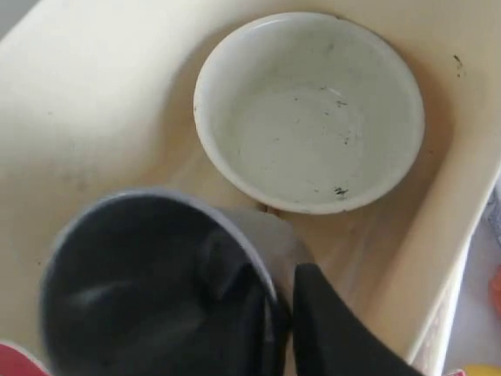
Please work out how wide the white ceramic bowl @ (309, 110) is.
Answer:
Around 12.5 cm.
